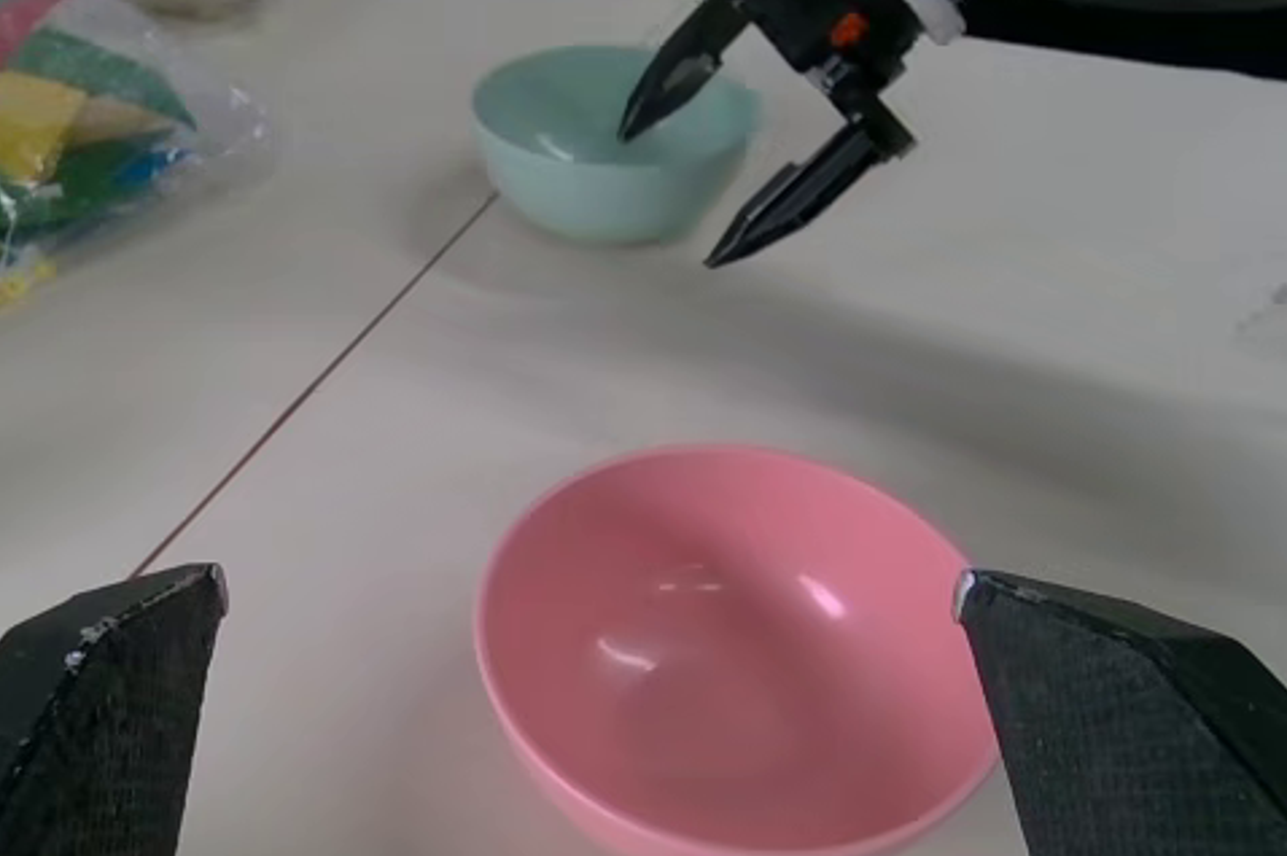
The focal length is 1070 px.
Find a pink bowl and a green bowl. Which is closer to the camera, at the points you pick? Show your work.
Pink bowl: pixel (722, 652), depth ≈ 30.2 cm
Green bowl: pixel (550, 109), depth ≈ 50.7 cm
Comparison: 30.2 < 50.7
Closer: pink bowl
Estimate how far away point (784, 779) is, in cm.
27.7
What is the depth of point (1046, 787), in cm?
8.7
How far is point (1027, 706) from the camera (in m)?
0.089
